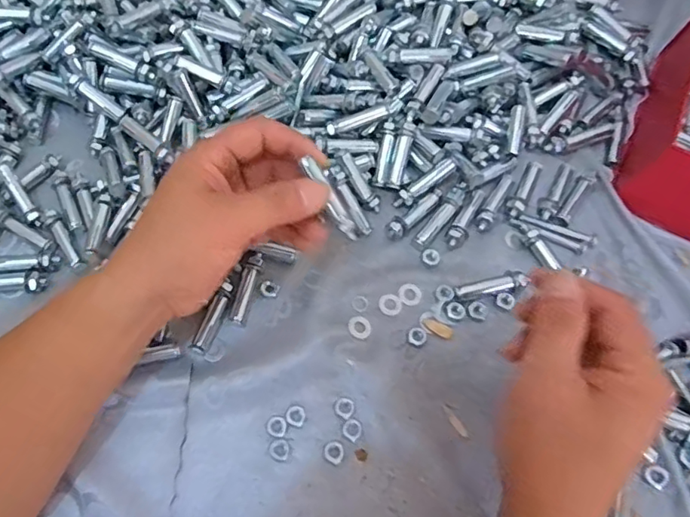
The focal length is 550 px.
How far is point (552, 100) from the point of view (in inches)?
19.04

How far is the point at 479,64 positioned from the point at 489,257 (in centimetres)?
15.8

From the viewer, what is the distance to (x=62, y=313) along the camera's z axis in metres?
0.28

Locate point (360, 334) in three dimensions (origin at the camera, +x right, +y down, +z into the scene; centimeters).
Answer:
(0.9, 5.3, 38.8)

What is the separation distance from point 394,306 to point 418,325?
0.02 m

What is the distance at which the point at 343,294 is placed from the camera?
399 mm

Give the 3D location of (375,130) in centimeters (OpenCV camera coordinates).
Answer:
(2.2, -10.1, 43.9)

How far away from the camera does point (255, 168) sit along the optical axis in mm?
338

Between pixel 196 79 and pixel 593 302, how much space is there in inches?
12.43

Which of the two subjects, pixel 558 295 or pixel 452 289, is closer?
pixel 558 295

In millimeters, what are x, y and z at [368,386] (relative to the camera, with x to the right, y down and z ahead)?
(14, 85, 374)

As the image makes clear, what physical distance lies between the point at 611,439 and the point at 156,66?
14.89 inches

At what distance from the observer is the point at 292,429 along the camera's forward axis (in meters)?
0.36

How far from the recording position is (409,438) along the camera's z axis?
1.211 ft

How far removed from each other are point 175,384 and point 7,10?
0.33 metres

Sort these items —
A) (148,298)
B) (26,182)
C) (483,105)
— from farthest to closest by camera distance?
(483,105)
(26,182)
(148,298)

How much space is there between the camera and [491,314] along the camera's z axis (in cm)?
41.1

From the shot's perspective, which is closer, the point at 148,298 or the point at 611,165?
the point at 148,298

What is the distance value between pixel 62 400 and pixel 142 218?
0.357 feet

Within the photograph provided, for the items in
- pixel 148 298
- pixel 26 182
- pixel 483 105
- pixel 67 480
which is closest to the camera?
pixel 148 298

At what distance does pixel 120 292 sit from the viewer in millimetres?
281

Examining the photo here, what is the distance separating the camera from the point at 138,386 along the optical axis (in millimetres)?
350
